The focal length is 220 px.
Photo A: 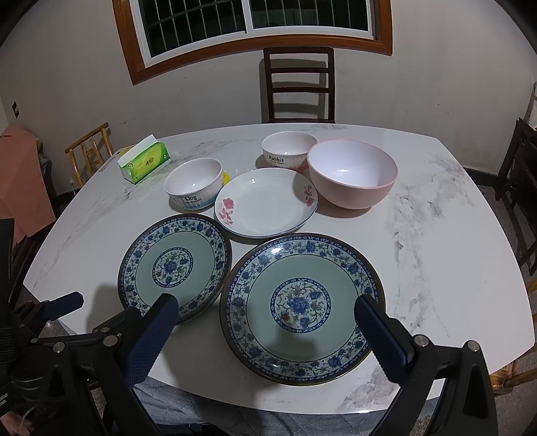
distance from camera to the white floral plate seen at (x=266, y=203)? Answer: Roughly 38.1 centimeters.
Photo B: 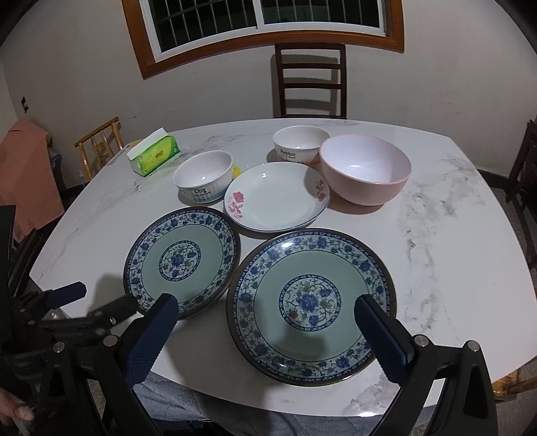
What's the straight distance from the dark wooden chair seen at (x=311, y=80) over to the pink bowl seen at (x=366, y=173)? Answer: Roughly 90.5 centimeters.
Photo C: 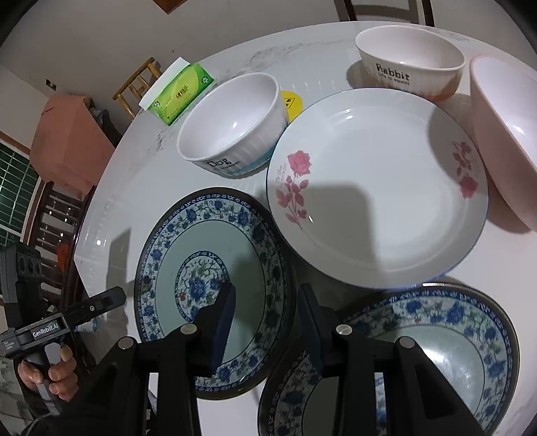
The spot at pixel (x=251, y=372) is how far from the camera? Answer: Roughly 12.5 centimeters.
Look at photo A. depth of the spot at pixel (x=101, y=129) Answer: Roughly 108.3 centimeters.
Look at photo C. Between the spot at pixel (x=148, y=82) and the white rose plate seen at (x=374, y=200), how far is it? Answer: Roughly 162.1 centimeters.
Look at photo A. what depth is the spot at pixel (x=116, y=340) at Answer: Roughly 5.7 centimeters.
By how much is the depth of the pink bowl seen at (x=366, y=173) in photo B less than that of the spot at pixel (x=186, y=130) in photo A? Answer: 85.6 centimeters.
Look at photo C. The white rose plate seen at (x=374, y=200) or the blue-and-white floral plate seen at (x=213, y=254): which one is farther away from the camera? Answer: The blue-and-white floral plate.
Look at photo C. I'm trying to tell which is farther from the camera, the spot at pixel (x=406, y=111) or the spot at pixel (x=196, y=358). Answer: The spot at pixel (x=406, y=111).
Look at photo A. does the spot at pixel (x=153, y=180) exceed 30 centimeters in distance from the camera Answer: Yes.
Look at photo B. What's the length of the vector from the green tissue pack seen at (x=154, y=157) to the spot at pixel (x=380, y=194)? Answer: Roughly 53.7 centimeters.
